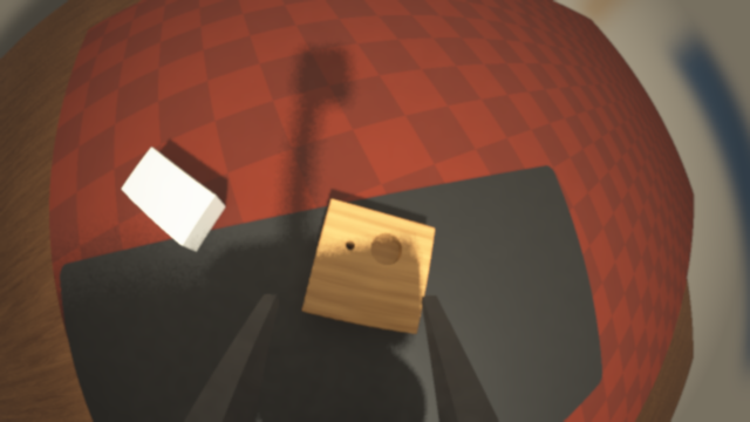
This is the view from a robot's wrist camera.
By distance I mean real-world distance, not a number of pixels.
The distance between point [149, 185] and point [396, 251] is 0.156 meters.
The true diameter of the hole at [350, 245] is 0.005 meters.
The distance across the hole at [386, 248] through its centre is 0.019 meters.
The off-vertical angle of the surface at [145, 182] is 90 degrees.
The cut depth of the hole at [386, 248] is 0.006 meters.
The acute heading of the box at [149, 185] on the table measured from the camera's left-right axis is 28 degrees.
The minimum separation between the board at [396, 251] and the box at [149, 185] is 0.064 meters.
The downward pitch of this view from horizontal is 68 degrees.
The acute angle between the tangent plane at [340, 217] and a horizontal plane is 0 degrees.
